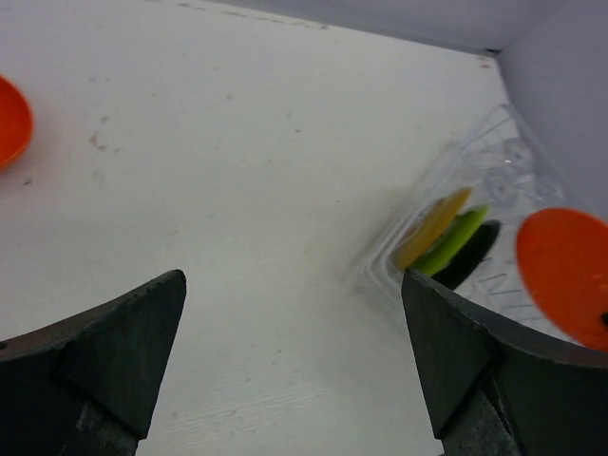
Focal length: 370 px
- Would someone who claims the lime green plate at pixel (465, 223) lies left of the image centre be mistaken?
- Yes.
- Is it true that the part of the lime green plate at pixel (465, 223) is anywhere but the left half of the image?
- Yes.
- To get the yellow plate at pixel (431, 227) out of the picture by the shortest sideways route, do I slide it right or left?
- Right.
